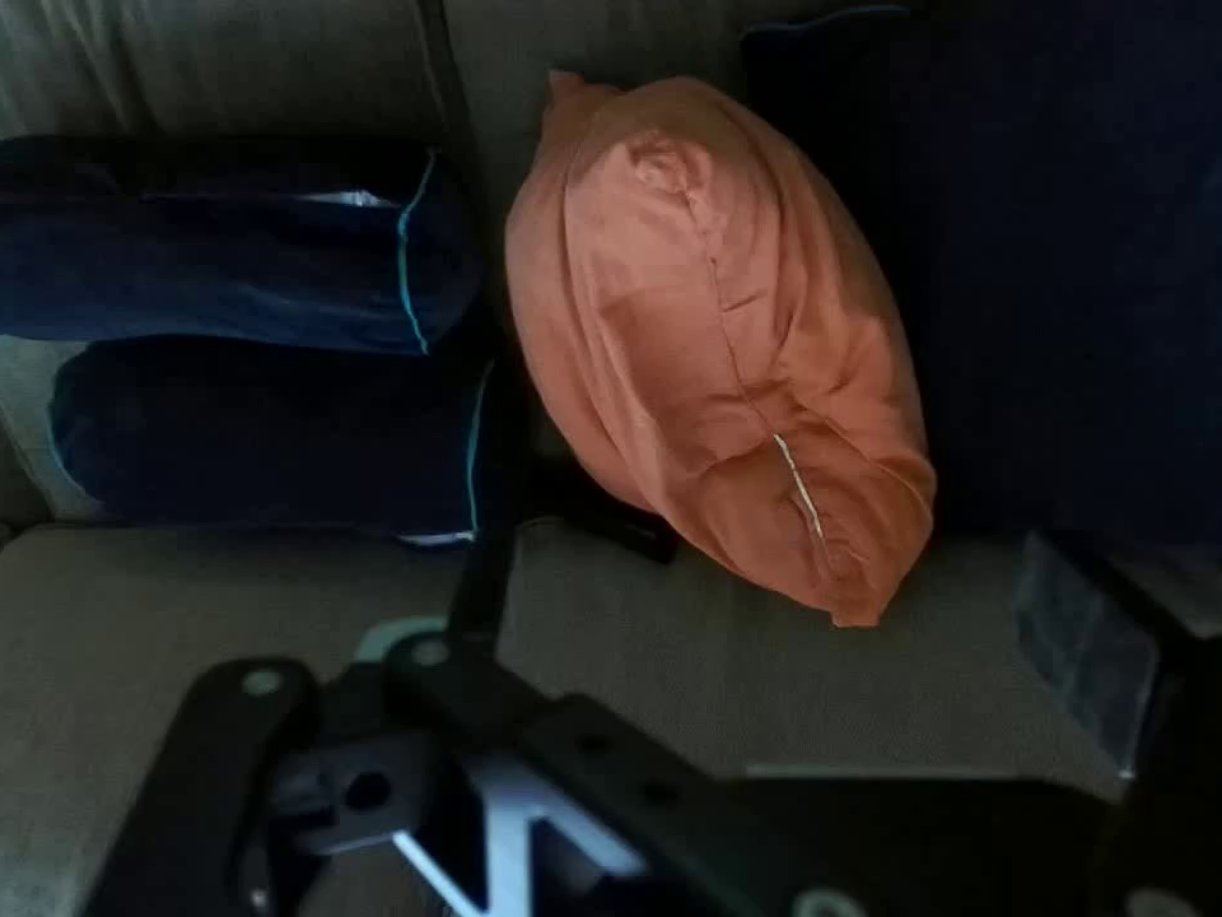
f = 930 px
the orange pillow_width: 32.5 centimetres.
